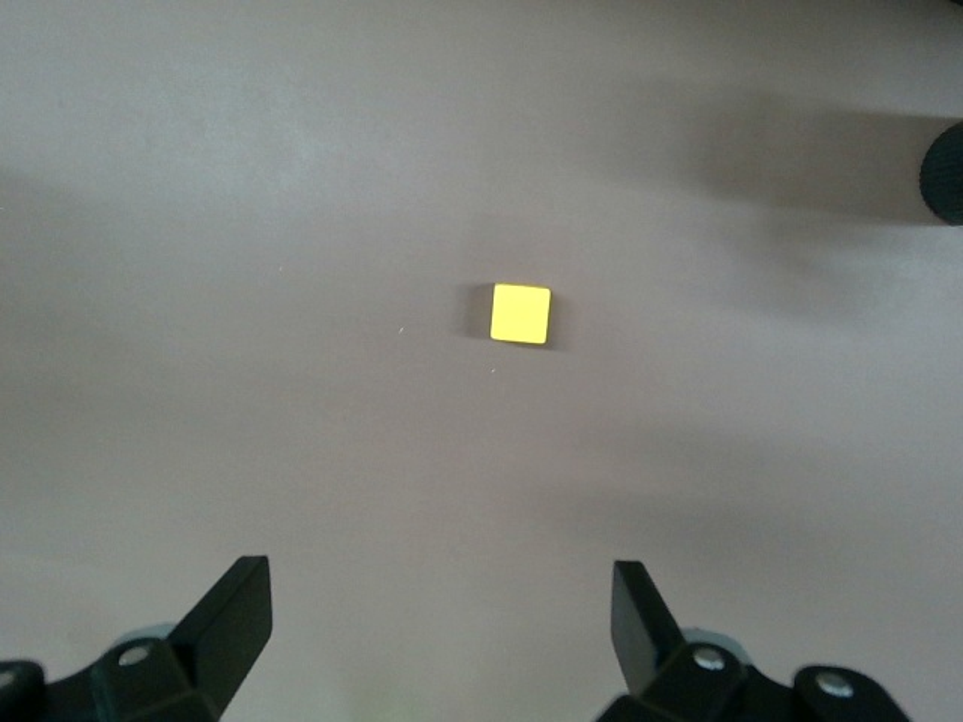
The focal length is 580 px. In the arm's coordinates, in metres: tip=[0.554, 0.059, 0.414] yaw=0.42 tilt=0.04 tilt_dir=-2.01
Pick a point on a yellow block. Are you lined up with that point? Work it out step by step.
Yellow block: pixel (519, 307)
Where the gripper would land: (483, 363)
Error right in the picture: about 0.035 m
Error up in the picture: about 0.058 m
Picture right, in the arm's axes = (cos(yaw), sin(yaw)) = (cos(0.42), sin(0.42)) = (0.913, 0.408)
Picture up, in the arm's axes = (-sin(yaw), cos(yaw)) = (-0.408, 0.913)
Move = error right * picture right + error up * picture up = 0.035 * (0.913, 0.408) + 0.058 * (-0.408, 0.913) = (0.008, 0.067) m
New position = tip + move = (0.554, 0.059) + (0.008, 0.067) = (0.562, 0.126) m
Length of the move = sqrt(0.008^2 + 0.067^2) = 0.067 m
Lined up (within 0.02 m)? 0.067 >= 0.02, so no
